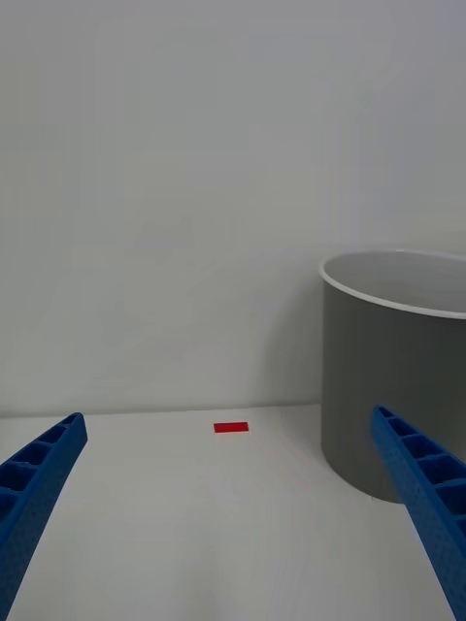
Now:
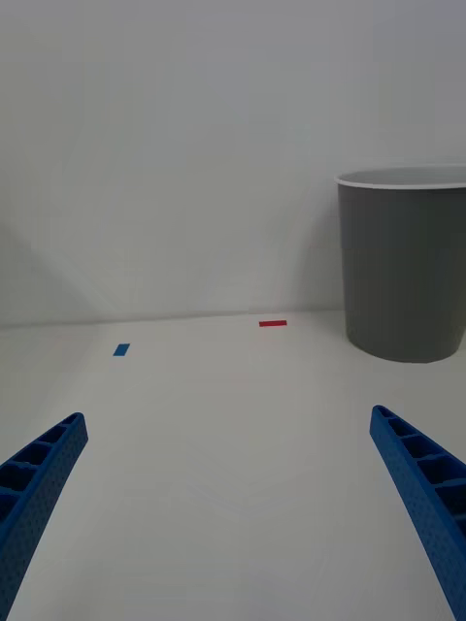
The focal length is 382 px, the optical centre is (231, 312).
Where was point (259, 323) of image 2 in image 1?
[215, 426]
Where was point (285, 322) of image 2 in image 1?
[247, 426]
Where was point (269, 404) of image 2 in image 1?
[231, 591]
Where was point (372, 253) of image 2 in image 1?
[368, 378]
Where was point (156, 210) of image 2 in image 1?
[86, 284]
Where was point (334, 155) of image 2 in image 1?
[313, 233]
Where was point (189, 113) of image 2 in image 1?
[134, 168]
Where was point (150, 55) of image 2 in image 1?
[84, 91]
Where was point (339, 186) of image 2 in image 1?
[325, 285]
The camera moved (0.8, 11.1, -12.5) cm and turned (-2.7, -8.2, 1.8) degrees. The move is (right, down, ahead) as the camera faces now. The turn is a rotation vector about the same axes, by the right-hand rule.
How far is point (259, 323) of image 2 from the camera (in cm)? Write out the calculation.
Match in image 1: (215, 426)
Lens distortion: small
Without the rotation = (215, 426) rotated by (2.7, 8.2, -1.8) degrees = (273, 407)
Parallax in y = 407 − 323 = 84 px
Pixels from centre = 407 − 312 = 95 px
Depth = (focal length × move down − pixels from centre × move ahead) / parallax = (382 × 11.1 − 95 × (-12.5)) / 84 = (4240.2 − (-1187.5)) / 84 = 5427.7 / 84 = 64.6 cm
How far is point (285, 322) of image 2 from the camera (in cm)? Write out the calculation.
Match in image 1: (247, 426)
Lens distortion: small
Without the rotation = (247, 426) rotated by (2.7, 8.2, -1.8) degrees = (305, 407)
Parallax in y = 407 − 322 = 85 px
Pixels from centre = 407 − 312 = 95 px
Depth = (focal length × move down − pixels from centre × move ahead) / parallax = (382 × 11.1 − 95 × (-12.5)) / 85 = (4240.2 − (-1187.5)) / 85 = 5427.7 / 85 = 63.9 cm
